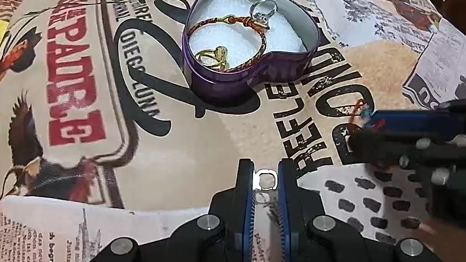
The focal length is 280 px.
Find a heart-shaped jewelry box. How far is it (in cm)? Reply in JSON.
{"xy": [225, 85], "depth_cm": 18.5}
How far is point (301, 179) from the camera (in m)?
0.145
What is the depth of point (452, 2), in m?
1.765
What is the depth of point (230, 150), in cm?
17.3
